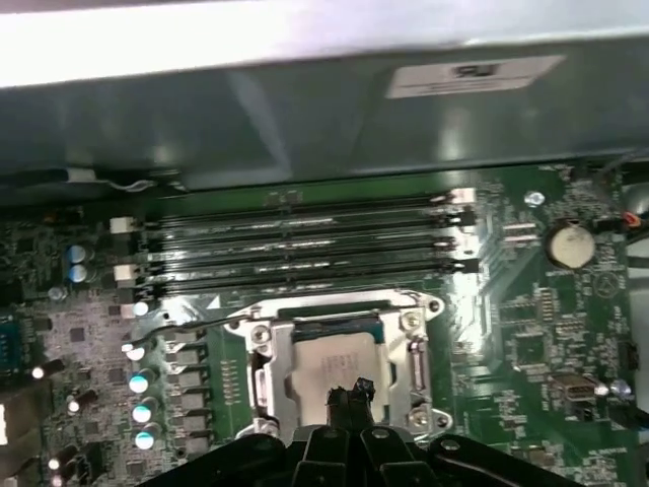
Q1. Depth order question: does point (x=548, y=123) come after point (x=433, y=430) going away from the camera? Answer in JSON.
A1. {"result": false}

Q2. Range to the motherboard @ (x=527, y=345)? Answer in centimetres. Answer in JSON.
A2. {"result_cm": 19.4}

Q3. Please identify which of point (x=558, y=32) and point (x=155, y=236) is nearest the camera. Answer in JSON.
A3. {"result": "point (x=558, y=32)"}

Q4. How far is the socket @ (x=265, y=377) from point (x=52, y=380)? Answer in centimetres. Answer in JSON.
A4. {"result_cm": 10.5}

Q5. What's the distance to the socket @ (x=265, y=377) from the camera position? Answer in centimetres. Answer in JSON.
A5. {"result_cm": 18.1}

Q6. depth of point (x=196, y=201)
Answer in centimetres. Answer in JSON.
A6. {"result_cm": 18.9}

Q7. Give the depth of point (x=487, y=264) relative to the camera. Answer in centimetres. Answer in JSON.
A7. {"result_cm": 19.3}

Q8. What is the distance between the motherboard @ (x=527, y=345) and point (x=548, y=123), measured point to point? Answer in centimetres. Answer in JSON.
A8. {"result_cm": 11.4}

